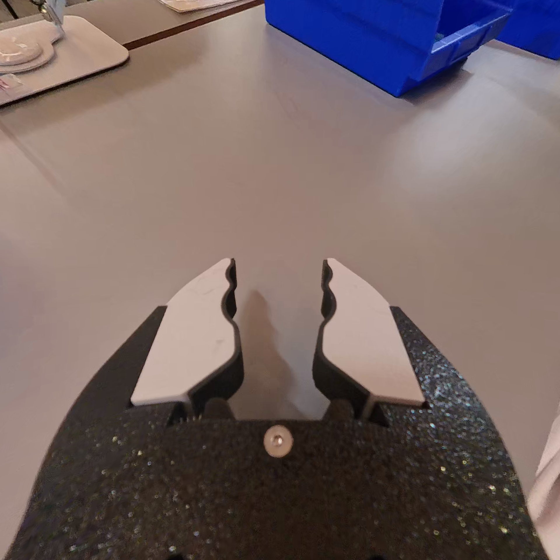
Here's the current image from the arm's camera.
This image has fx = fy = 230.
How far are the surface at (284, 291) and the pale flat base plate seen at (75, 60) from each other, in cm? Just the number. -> 40.6
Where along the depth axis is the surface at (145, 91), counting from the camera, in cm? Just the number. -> 28.5
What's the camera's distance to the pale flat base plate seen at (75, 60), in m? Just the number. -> 0.298
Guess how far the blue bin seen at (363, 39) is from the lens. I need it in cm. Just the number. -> 29.0
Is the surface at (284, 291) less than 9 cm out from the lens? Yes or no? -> no
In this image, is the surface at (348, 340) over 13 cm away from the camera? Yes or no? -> no
